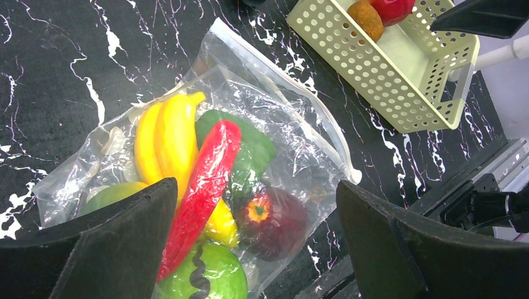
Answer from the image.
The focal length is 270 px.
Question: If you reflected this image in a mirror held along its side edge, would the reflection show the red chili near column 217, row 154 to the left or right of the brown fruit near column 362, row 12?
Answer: right

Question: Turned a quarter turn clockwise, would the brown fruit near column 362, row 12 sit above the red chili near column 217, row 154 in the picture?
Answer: no

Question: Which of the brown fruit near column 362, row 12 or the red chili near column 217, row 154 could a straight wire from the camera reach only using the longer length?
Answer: the brown fruit

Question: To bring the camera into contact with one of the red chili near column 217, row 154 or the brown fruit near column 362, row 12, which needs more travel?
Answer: the brown fruit

